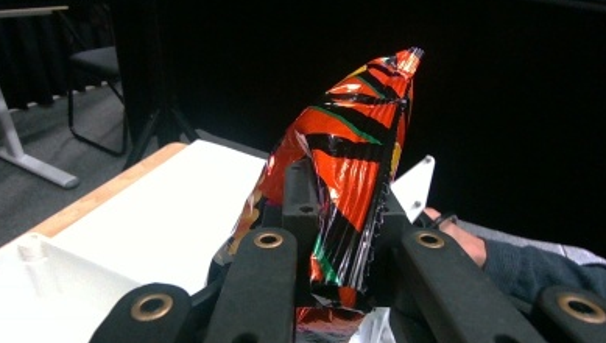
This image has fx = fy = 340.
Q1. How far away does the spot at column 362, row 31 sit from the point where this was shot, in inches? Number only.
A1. 47.1

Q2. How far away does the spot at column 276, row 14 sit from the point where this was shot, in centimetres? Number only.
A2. 127.1

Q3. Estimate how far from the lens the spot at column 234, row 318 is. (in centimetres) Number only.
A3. 5.2

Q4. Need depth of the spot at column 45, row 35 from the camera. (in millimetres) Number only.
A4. 1944

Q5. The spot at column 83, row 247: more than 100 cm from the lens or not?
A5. no

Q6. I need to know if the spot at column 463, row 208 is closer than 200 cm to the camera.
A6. yes

